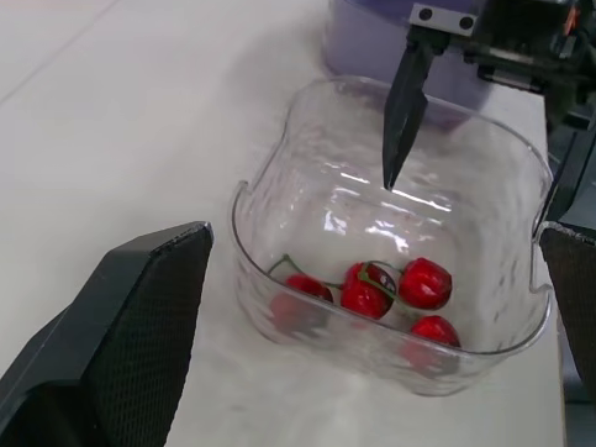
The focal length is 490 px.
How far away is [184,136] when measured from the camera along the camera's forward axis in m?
0.338

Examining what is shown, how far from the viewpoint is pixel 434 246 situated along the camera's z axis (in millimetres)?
310

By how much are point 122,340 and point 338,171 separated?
0.280 m

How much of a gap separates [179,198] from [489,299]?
0.199 meters

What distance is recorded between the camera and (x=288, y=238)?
29.8 cm

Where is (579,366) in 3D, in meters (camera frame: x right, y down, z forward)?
(0.050, 0.026, 0.084)

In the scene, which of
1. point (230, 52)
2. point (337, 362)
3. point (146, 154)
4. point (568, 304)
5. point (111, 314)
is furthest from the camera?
point (230, 52)

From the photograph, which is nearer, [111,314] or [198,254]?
[111,314]

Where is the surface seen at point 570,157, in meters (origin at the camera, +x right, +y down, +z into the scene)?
(0.122, -0.029, 0.206)

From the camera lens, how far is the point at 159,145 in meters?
0.330

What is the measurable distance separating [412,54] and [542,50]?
61 millimetres

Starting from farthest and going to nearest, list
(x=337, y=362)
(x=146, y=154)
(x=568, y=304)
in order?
(x=146, y=154), (x=337, y=362), (x=568, y=304)

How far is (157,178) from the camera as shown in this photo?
31.3cm

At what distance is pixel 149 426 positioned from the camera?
0.072 meters

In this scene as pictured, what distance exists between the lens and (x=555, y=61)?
18.4 centimetres

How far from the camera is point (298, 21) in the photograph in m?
0.443

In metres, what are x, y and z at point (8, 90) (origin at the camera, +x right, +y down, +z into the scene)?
(-0.203, -0.093, 0.346)

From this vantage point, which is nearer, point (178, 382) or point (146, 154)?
point (178, 382)

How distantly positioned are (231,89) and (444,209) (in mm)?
185

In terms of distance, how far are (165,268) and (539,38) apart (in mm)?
176

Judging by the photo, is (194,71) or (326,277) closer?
(326,277)

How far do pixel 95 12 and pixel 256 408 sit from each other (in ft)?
1.167

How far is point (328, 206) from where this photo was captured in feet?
1.043
